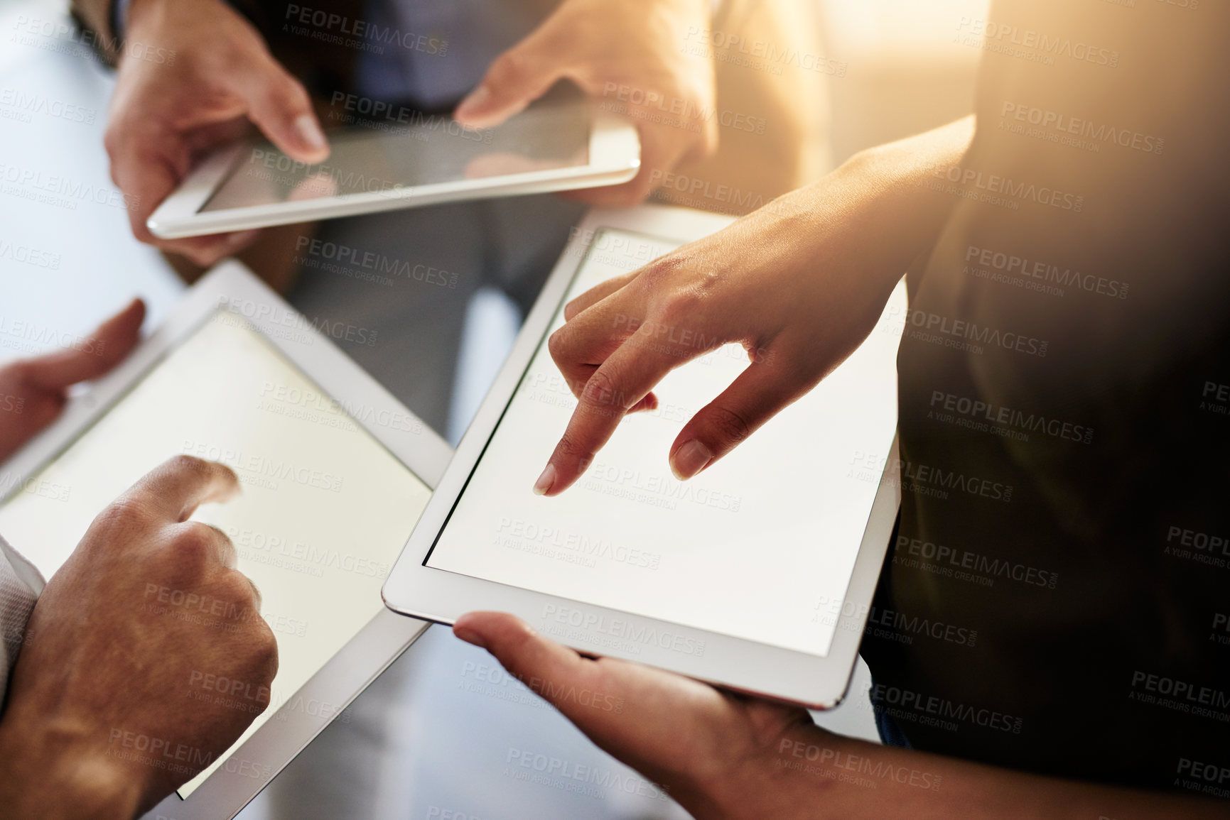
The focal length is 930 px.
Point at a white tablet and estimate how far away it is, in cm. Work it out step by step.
Location: (654, 531)
Endpoints: (443, 480), (889, 535)
Size in the image = √((889 - 443)² + (535 - 480)²) = 449 px
Physical size ≈ 17.0 cm
Distance = focal length · physical size / size in the image = 930 · 17.0 / 449 = 35.2 cm
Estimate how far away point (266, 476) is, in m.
0.414
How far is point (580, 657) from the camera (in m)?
0.332
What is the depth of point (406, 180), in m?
0.436
